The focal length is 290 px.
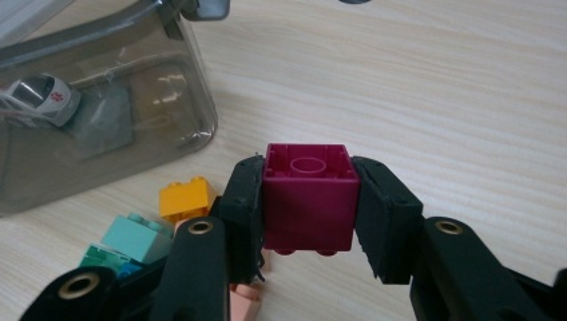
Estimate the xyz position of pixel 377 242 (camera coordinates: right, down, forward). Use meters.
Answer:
(0.025, 0.021, 0.075)

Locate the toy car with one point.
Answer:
(42, 98)

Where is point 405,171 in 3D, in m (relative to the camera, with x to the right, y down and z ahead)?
(0.089, 0.008, 0.211)

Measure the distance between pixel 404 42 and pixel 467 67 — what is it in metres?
0.058

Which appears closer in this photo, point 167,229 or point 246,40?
point 167,229

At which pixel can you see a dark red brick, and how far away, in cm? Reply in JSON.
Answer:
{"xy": [308, 197], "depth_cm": 8.9}

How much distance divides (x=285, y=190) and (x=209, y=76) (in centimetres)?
21.4

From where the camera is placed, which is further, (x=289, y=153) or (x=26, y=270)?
(x=26, y=270)

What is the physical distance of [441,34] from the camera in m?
0.269

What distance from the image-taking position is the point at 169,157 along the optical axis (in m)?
0.233

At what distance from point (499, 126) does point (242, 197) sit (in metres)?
0.232

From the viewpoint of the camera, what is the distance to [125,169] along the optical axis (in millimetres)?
231

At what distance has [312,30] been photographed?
0.943 feet

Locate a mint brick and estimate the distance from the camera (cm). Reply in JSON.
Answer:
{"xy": [137, 237], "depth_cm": 17.4}

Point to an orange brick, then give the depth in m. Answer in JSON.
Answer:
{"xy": [183, 198], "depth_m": 0.183}

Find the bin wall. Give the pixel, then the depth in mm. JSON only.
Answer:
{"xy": [134, 127], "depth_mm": 249}

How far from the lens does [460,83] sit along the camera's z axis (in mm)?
242

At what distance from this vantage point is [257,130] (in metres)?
0.239

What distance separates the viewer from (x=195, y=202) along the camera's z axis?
18.2cm

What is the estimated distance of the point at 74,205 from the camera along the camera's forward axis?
223 mm

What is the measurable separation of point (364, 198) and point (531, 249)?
0.554 ft
